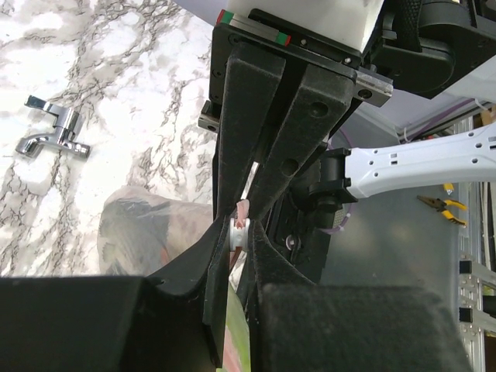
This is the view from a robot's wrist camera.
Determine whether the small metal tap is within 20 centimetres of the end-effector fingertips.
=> no
